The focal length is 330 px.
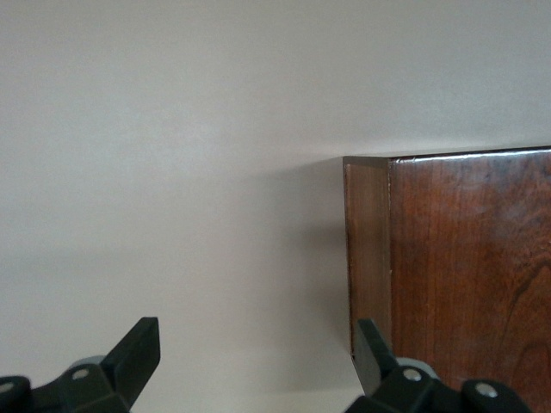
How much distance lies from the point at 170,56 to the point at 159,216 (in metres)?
0.250

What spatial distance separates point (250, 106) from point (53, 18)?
32.0 cm

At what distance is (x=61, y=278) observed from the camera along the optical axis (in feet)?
1.831

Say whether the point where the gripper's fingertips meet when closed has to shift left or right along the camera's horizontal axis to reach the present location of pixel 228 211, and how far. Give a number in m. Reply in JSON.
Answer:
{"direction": "left", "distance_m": 0.070}

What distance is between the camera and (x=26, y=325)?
57.0 cm

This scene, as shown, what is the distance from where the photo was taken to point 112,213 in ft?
1.779

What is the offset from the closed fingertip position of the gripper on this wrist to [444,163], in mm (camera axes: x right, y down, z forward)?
(172, -108, 157)

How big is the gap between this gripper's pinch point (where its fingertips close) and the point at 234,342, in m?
0.454

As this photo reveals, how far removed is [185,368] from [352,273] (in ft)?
1.114

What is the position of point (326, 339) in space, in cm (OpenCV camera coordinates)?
(8.5, 22.6, 58.1)

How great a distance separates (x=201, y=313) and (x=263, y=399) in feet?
0.644

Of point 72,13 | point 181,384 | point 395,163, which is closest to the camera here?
point 395,163

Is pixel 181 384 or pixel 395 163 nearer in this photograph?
pixel 395 163

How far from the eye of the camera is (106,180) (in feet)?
1.751

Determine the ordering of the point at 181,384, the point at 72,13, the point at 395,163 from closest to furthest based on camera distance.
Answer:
the point at 395,163 < the point at 72,13 < the point at 181,384

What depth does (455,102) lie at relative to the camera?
52.1 cm

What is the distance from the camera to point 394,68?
0.512 metres

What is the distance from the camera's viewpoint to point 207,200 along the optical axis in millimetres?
541

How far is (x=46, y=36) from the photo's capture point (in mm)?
499

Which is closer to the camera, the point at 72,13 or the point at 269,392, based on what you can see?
the point at 72,13

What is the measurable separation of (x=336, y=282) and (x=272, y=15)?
0.434 meters

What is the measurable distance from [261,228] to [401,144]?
26.3cm

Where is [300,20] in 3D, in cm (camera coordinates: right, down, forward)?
(3.3, -28.7, 50.0)

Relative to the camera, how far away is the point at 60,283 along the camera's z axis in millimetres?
559

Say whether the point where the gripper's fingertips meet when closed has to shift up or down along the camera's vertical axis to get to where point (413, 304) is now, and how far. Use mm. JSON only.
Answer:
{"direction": "down", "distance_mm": 35}

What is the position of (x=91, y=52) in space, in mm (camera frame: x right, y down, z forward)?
(-284, -240, 504)
